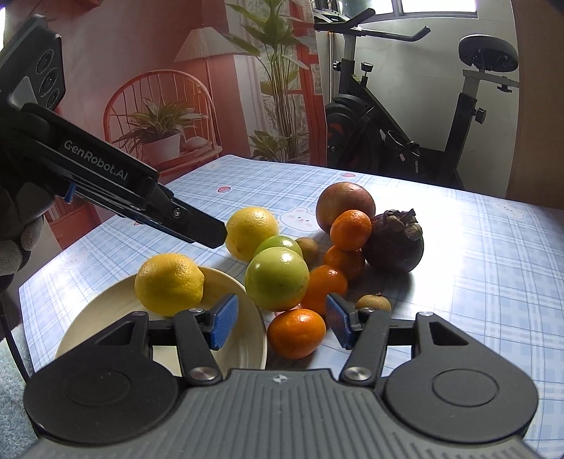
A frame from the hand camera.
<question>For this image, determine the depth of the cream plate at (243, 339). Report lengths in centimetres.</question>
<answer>About 18.3 cm.</answer>
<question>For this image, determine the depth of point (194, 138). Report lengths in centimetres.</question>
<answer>About 87.4 cm.</answer>
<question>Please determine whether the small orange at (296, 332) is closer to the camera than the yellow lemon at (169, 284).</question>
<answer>Yep.</answer>
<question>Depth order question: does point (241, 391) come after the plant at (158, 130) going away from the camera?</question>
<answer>Nope.</answer>
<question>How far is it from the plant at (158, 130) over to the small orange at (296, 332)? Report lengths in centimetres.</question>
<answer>About 86.8 cm.</answer>
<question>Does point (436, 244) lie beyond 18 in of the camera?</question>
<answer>Nope.</answer>
